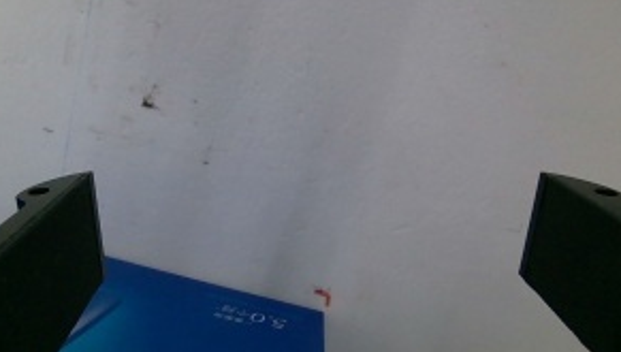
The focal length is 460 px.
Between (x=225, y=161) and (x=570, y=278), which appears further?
(x=225, y=161)

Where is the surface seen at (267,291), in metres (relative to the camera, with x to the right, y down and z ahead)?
(-0.023, 0.061, 0.242)

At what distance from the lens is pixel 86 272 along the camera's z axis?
9.2cm

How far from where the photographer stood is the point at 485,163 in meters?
0.236

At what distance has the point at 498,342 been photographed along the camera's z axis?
245 mm

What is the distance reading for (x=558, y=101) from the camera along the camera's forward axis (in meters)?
0.233

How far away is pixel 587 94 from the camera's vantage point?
0.763 ft

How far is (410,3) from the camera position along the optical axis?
228 millimetres

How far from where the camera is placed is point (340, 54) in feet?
0.757

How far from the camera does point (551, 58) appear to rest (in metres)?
0.231

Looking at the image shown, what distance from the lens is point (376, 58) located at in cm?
23.1

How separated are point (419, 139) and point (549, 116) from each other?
62mm

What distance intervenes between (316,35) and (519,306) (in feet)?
0.560

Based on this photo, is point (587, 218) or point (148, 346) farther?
point (148, 346)

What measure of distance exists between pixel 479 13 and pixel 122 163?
192 millimetres

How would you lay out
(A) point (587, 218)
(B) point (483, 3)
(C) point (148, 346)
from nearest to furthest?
(A) point (587, 218), (C) point (148, 346), (B) point (483, 3)

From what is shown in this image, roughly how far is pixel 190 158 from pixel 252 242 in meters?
0.054

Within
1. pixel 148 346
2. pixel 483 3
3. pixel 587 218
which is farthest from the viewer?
pixel 483 3

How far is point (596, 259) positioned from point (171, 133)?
196mm

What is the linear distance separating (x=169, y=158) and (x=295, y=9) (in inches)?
3.88

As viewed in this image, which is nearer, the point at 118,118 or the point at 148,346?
the point at 148,346

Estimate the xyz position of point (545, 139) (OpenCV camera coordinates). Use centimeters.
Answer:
(11.3, -1.8, 23.5)

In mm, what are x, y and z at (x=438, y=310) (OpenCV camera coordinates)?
(65, 69, 243)
